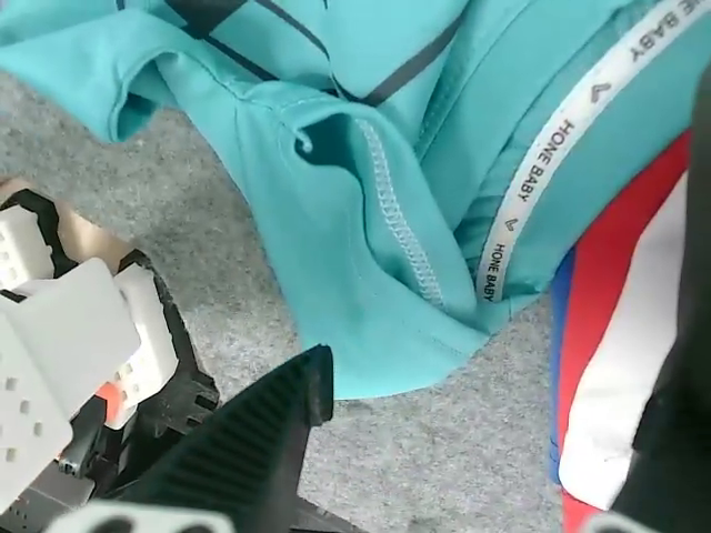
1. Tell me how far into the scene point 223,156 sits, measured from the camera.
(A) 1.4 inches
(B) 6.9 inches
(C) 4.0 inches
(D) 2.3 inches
(B)
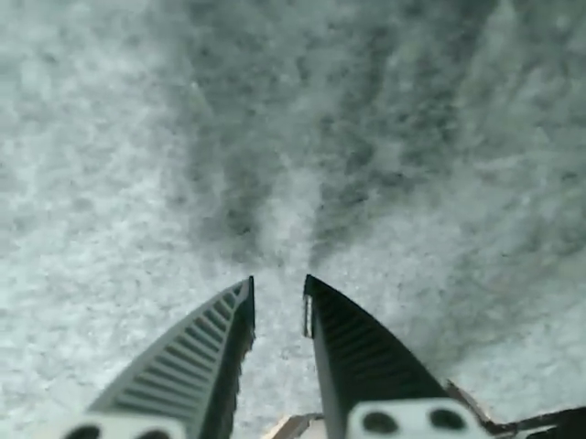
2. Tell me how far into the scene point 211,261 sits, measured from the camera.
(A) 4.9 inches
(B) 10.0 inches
(A)
